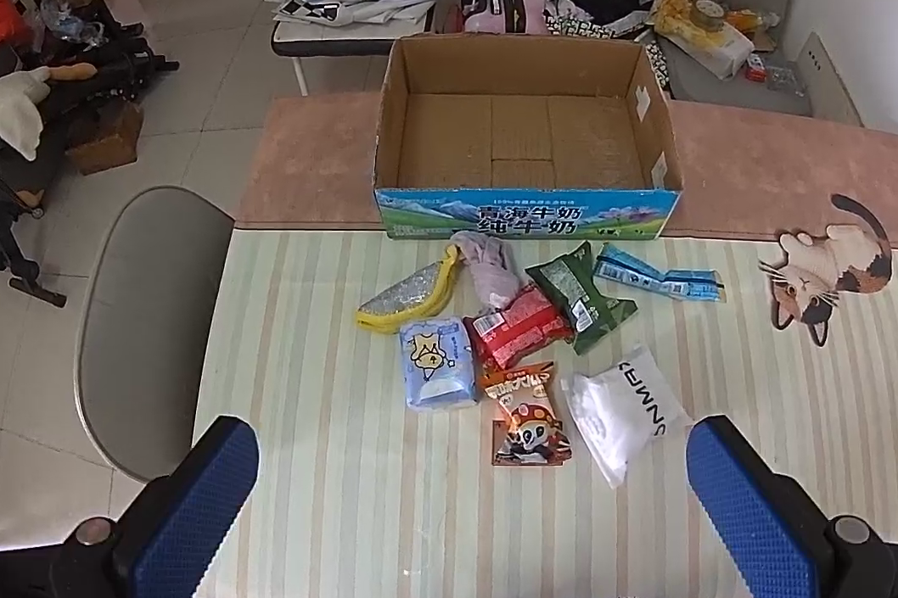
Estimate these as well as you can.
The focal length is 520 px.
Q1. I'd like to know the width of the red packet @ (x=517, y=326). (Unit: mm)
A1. Probably around 55 millimetres.

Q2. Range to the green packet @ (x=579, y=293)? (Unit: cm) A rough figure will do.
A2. It's about 54 centimetres away.

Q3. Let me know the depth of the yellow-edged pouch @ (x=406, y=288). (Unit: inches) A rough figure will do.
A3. Estimated at 22 inches.

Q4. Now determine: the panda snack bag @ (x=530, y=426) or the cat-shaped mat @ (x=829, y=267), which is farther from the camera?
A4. The cat-shaped mat lies farther out.

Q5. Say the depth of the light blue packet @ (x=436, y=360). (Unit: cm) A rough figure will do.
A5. Estimated at 53 centimetres.

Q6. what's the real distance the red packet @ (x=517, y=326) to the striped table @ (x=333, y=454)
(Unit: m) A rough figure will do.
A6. roughly 0.24 metres

